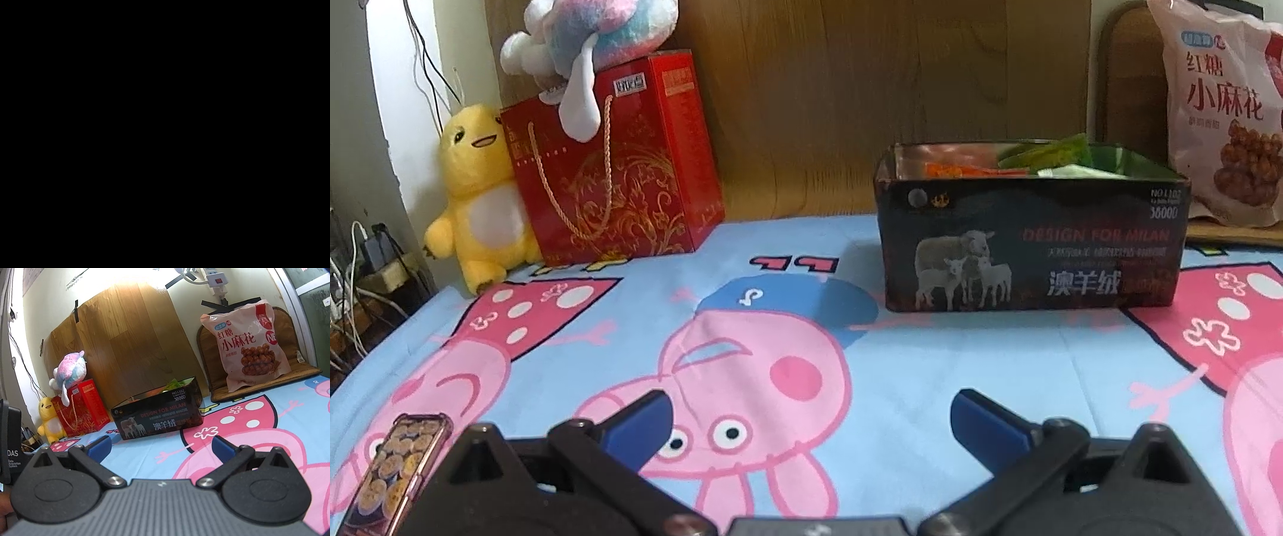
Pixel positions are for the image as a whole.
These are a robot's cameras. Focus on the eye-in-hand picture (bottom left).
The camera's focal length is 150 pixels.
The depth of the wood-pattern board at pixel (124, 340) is 494 millimeters.
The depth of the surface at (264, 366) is 329 millimeters.
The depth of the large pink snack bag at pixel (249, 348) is 330 millimeters.
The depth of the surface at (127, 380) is 554 millimeters.
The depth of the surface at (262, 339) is 312 millimeters.
